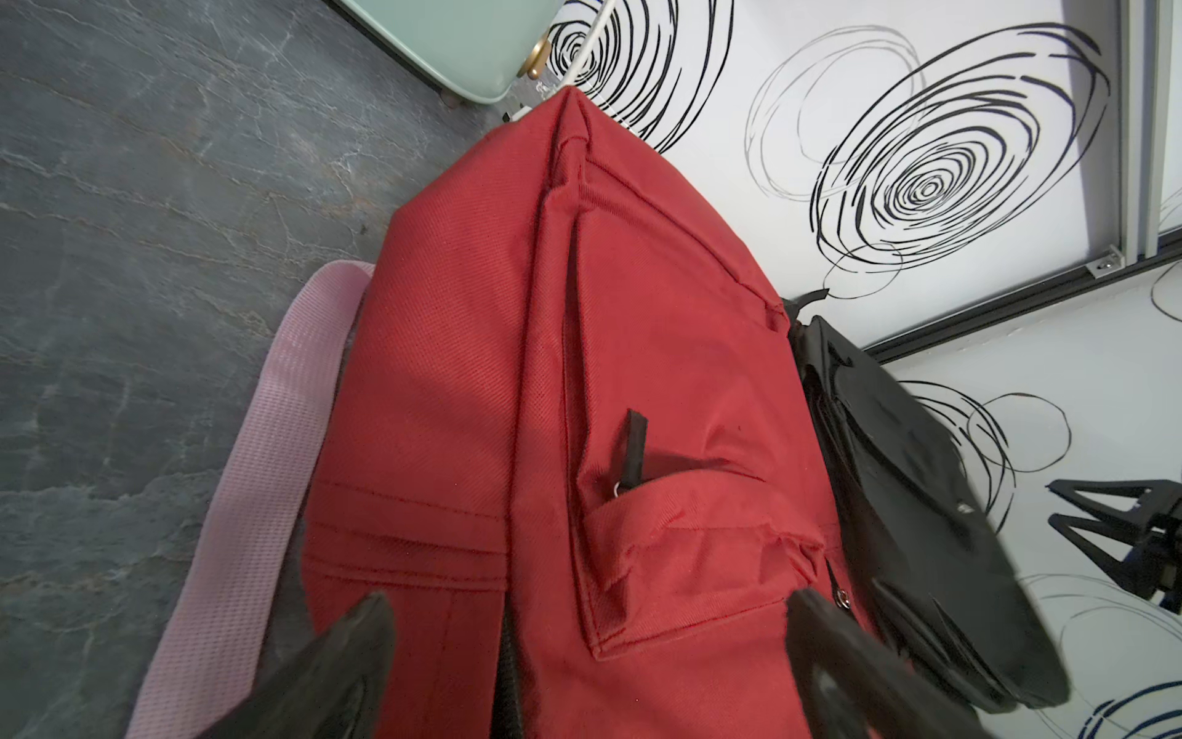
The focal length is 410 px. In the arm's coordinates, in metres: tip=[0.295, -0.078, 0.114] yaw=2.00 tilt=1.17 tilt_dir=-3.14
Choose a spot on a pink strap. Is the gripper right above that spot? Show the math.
Pink strap: pixel (199, 681)
Spot straight below the gripper: (487, 612)
Offset right in the image ≈ -0.055 m
Offset up in the image ≈ -0.017 m
Image right, in the arm's axes = (cos(yaw), sin(yaw)) = (cos(2.00), sin(2.00)) = (-0.416, 0.909)
Image up, in the arm's axes = (-sin(yaw), cos(yaw)) = (-0.909, -0.416)
Move = offset right × image right + offset up × image up = -0.055 × (-0.416, 0.909) + (-0.017) × (-0.909, -0.416) = (0.038, -0.043) m
New position = tip + move = (0.295, -0.078) + (0.038, -0.043) = (0.333, -0.121) m
Distance to move = √(0.038² + (-0.043)²) = 0.057 m
Lined up (within 0.02 m)? 0.057 ≥ 0.02, so no
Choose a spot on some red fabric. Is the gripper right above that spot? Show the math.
Red fabric: pixel (572, 296)
Spot straight below the gripper: (487, 612)
Offset right in the image ≈ 0.015 m
Offset up in the image ≈ 0.111 m
Image right, in the arm's axes = (cos(yaw), sin(yaw)) = (cos(2.00), sin(2.00)) = (-0.416, 0.909)
Image up, in the arm's axes = (-sin(yaw), cos(yaw)) = (-0.909, -0.416)
Move = offset right × image right + offset up × image up = 0.015 × (-0.416, 0.909) + 0.111 × (-0.909, -0.416) = (-0.107, -0.033) m
New position = tip + move = (0.295, -0.078) + (-0.107, -0.033) = (0.188, -0.111) m
Distance to move = √((-0.107)² + (-0.033)²) = 0.112 m
Lined up (within 0.02 m)? 0.112 ≥ 0.02, so no
